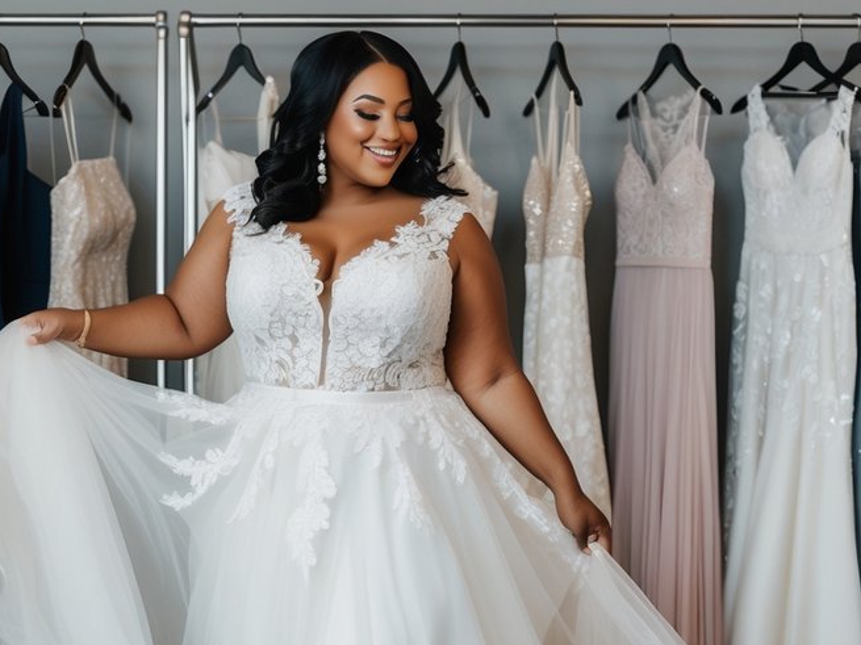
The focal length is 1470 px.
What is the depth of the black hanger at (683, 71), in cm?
365.2
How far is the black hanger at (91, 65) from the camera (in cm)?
357.9
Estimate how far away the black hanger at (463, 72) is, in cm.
356.6
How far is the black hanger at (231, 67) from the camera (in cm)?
360.0
